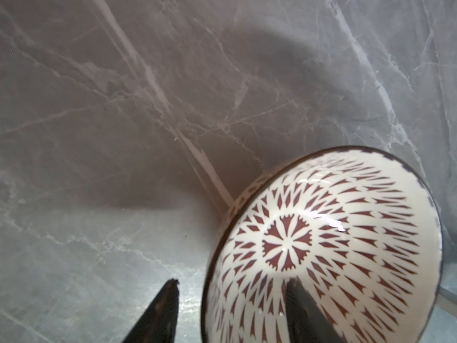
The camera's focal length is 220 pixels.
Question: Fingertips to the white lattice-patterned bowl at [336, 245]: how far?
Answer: Around 7.6 cm.

